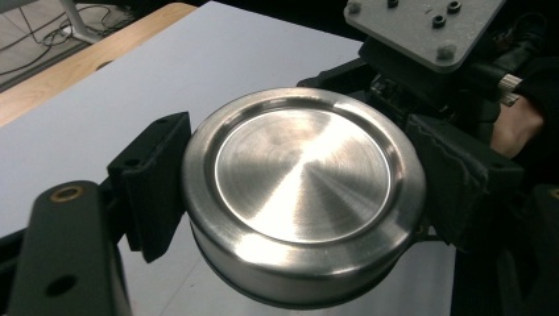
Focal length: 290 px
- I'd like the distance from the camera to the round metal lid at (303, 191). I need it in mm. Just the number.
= 82
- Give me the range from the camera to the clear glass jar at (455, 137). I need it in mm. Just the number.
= Not in the image.
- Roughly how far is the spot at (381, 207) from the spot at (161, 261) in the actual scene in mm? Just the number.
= 223
